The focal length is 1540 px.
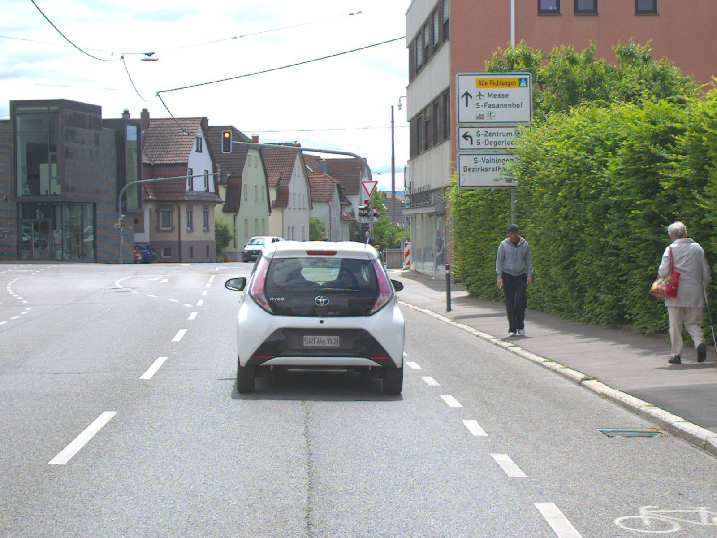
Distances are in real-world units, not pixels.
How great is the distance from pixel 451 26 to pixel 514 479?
43.7 meters

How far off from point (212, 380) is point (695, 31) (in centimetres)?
3394

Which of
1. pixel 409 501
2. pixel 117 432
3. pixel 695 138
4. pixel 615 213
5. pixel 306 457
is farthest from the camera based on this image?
pixel 615 213

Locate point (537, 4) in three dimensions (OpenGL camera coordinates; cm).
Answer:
(546, 803, -4684)

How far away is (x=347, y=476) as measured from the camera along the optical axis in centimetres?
990

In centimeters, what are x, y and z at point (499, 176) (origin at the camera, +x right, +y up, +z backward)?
(278, 181, -3021)

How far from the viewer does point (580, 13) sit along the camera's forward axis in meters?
46.9

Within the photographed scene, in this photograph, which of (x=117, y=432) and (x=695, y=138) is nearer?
(x=117, y=432)

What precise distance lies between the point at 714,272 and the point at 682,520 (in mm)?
8715

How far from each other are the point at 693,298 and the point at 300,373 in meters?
5.00

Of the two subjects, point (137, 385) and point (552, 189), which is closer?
point (137, 385)

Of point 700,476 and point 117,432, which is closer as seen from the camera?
point 700,476

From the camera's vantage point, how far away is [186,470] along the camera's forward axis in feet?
33.3

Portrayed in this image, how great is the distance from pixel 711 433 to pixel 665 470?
1.46m

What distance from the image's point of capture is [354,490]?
30.7ft

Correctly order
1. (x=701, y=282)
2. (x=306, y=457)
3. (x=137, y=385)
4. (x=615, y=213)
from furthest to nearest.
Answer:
(x=615, y=213)
(x=701, y=282)
(x=137, y=385)
(x=306, y=457)

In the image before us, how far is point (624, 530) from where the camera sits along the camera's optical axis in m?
8.14

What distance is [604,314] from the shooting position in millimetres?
23924

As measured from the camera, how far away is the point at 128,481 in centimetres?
969

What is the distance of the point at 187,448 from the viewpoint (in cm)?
1113

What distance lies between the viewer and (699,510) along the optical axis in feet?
28.8

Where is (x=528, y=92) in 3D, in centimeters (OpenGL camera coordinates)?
(335, 345, -3018)

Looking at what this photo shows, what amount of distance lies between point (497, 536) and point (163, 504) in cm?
203
